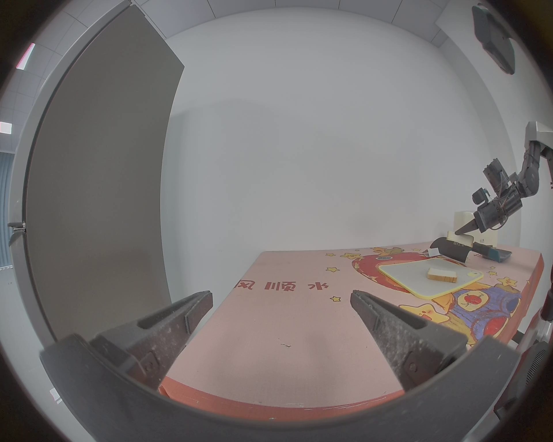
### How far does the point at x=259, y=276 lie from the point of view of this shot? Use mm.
approximately 372 mm

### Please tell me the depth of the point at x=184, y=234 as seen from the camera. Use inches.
approximately 26.1 in

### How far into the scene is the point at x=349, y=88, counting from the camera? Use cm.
approximately 60.8 cm

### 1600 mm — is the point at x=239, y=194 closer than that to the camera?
yes

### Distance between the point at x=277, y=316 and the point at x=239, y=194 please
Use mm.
approximately 533 mm

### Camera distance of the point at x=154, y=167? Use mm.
approximately 441 mm

